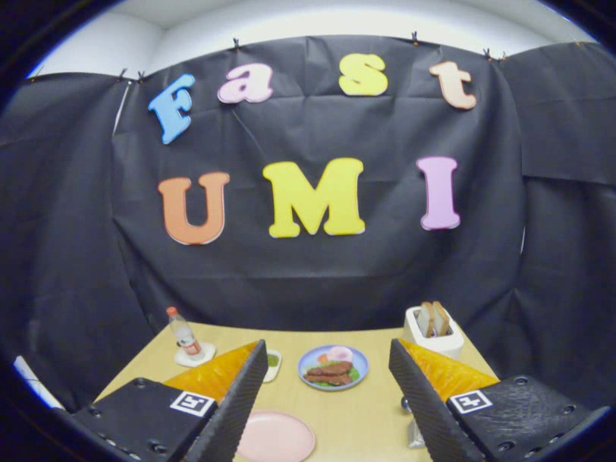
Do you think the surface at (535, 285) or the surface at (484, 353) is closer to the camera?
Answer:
The surface at (535, 285)
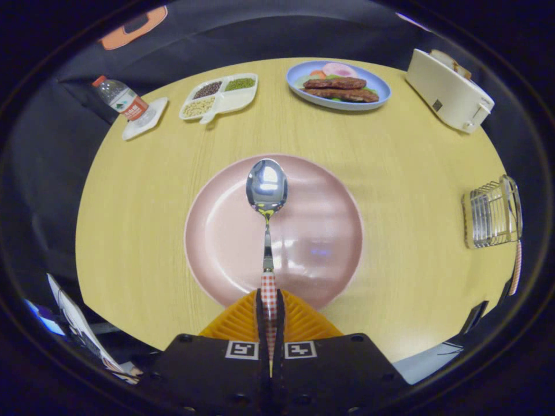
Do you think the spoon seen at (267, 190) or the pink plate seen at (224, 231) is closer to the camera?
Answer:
The spoon
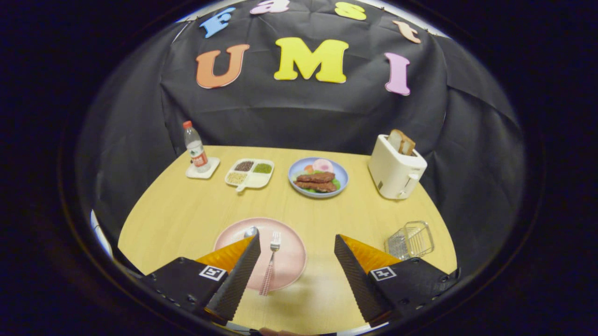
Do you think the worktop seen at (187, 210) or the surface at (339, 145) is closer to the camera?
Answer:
The worktop seen at (187, 210)
